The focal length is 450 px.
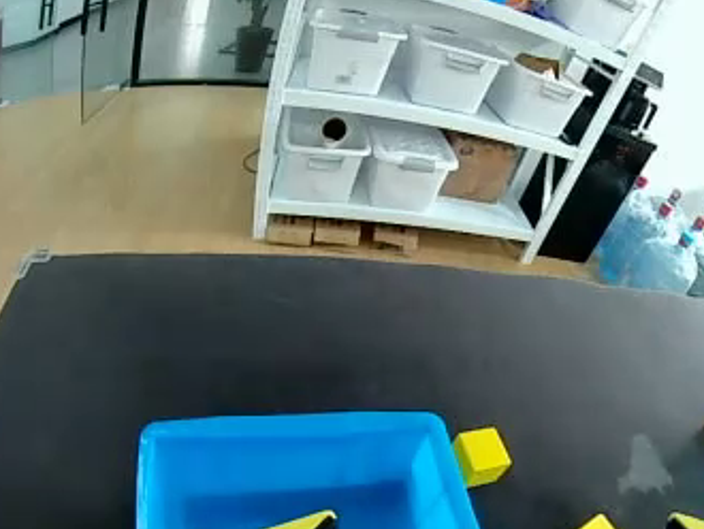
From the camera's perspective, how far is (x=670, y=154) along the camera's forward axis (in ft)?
7.161

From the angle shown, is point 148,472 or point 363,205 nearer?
point 148,472

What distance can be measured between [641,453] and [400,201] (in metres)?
1.370

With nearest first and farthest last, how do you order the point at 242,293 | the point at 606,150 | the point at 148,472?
the point at 148,472
the point at 242,293
the point at 606,150

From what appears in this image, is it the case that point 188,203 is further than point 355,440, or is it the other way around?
point 188,203

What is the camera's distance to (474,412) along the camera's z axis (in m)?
0.326

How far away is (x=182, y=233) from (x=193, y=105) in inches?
52.48

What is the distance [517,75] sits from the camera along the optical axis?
1.356 meters

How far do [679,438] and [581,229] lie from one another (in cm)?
161.8

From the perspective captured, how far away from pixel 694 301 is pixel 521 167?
134.9 centimetres

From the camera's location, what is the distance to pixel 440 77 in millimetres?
1335

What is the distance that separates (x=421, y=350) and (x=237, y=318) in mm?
158

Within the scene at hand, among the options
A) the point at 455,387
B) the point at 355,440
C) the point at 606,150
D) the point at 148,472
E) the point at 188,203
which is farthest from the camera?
the point at 188,203

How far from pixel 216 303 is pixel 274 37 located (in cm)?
286.3

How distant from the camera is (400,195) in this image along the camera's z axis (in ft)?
5.256

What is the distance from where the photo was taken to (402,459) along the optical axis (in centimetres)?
25.4

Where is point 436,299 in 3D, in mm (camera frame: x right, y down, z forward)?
(81, 34, 424)

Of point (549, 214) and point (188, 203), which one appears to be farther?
point (188, 203)

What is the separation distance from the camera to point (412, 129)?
1.660 metres

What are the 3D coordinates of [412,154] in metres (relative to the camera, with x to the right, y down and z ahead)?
(0.189, -0.378, 1.508)

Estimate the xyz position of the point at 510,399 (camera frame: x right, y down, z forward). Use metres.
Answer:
(0.129, 0.111, 0.341)

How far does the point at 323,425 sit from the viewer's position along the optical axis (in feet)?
0.756

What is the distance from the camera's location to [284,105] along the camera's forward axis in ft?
4.662
